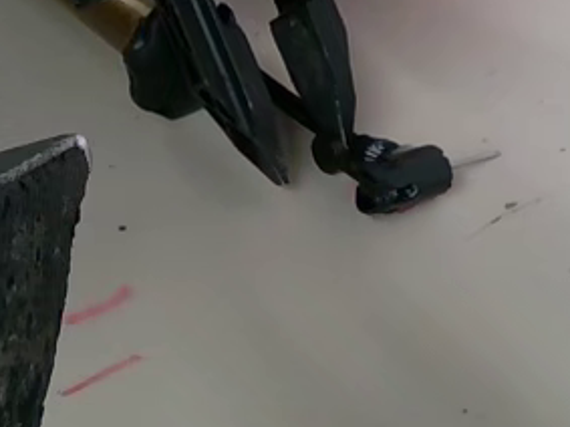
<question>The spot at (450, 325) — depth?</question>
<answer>Estimated at 0.224m.</answer>
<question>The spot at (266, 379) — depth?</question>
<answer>Estimated at 0.215m.</answer>
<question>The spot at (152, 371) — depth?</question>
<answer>Estimated at 0.218m.</answer>
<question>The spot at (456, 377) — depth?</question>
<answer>Estimated at 0.213m.</answer>
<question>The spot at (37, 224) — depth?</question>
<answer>Estimated at 0.086m.</answer>
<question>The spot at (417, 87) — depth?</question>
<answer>Estimated at 0.287m.</answer>
